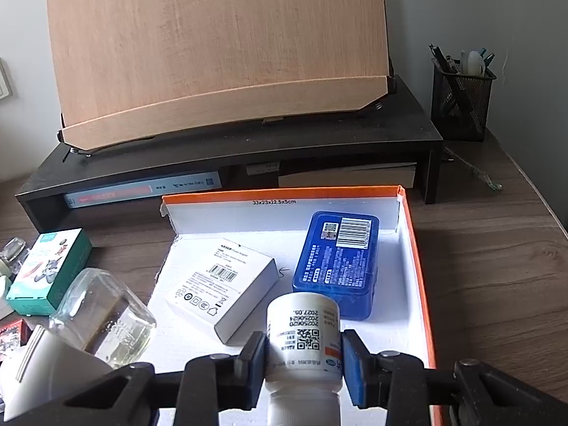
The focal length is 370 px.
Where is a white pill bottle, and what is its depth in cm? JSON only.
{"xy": [302, 340], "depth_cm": 12.9}
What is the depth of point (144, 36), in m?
0.326
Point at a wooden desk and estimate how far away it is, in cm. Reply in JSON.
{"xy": [519, 300], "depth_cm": 27.2}
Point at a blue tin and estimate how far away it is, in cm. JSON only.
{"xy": [338, 263], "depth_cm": 27.7}
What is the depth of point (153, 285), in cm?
33.0
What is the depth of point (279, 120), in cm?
36.9
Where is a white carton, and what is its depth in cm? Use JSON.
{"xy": [222, 288], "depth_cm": 28.0}
